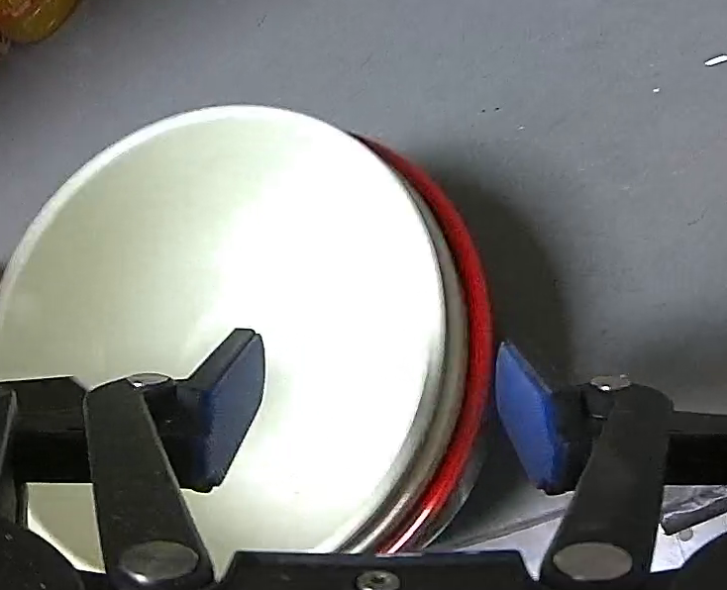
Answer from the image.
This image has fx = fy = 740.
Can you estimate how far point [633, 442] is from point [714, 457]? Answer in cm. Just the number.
1.7
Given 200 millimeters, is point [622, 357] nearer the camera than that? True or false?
false
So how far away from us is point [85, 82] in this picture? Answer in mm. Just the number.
470
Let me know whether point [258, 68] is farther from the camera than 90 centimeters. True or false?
false
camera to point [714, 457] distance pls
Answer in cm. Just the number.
9.1
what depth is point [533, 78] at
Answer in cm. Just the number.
31.1
